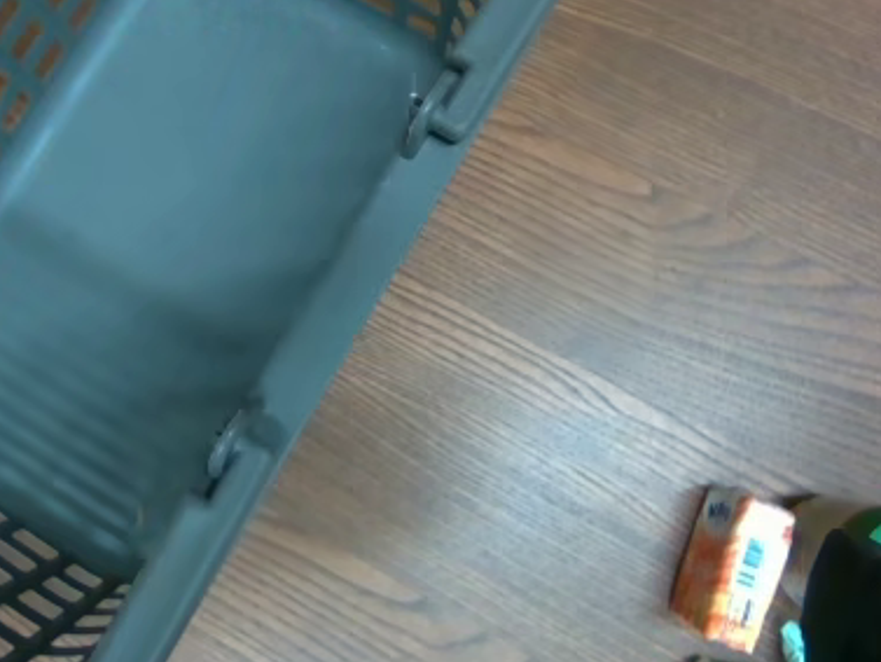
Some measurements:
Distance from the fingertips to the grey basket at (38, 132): 0.44 meters.
